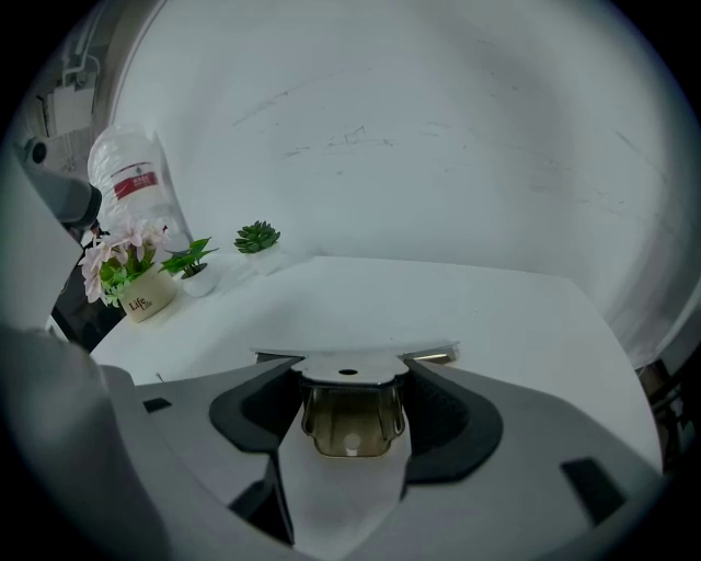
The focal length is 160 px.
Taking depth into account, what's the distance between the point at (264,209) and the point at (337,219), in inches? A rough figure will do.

About 7 in.

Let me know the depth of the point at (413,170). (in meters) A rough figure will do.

About 0.22 m.

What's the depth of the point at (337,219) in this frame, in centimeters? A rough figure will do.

About 31 cm.

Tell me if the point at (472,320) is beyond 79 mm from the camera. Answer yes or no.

Yes.

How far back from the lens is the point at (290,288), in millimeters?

About 231 mm.

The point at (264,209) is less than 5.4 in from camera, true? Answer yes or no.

No.

